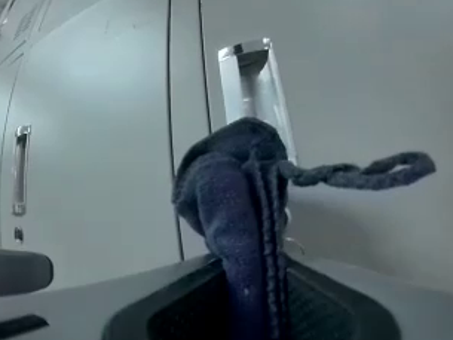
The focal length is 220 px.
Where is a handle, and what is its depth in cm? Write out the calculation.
Position in the image: (250, 80)
Endpoints: (225, 111), (283, 98)
Size in pixels = √((283 − 225)² + (111 − 98)²) = 59 px
True size ≈ 4.2 cm
Depth = focal length × true size / size in pixels = 220 × 4.2 / 59 = 15.7 cm
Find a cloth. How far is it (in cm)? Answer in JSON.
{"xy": [230, 186], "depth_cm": 9.4}
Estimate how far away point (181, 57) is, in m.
0.176
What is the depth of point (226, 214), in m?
0.091
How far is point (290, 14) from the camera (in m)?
0.166
